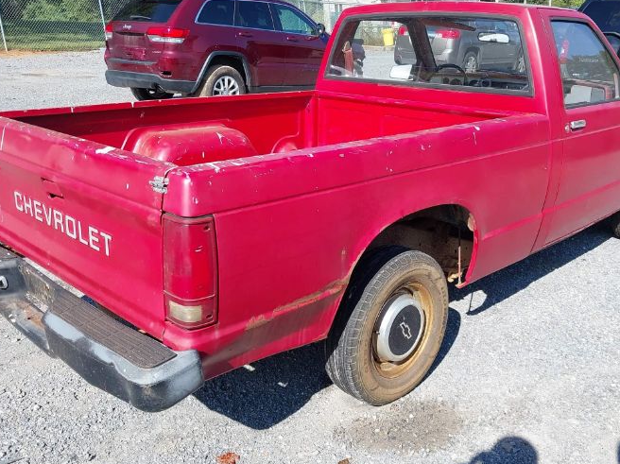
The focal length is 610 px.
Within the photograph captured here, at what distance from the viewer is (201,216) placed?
80.0 inches

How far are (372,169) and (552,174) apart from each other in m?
1.52

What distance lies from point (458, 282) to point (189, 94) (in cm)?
689

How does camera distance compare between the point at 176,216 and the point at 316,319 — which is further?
the point at 316,319

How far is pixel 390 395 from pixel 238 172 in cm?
151

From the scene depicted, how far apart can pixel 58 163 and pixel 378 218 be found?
1.33m

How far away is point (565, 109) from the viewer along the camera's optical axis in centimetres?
356

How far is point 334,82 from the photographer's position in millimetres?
4628

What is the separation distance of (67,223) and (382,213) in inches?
51.9

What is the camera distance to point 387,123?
4.13 meters

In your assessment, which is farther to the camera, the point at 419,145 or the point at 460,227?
the point at 460,227

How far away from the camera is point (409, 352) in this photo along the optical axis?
122 inches

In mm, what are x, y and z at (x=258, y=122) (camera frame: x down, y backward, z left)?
(-777, -4339, 363)

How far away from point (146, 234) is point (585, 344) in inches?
108

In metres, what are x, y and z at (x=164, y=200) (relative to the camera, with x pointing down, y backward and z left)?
(-0.10, -2.07, 0.48)

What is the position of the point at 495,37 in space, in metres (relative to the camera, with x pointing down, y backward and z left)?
(-1.20, -3.70, -1.15)

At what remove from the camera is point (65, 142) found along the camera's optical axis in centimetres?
251

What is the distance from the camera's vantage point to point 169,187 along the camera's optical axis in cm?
205

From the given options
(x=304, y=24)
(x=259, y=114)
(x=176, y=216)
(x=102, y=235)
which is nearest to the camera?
(x=176, y=216)

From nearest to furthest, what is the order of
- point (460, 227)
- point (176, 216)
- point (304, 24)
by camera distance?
point (176, 216), point (460, 227), point (304, 24)

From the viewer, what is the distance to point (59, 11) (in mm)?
20110

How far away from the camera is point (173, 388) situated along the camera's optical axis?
2.12 meters

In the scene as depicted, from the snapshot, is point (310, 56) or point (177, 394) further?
point (310, 56)
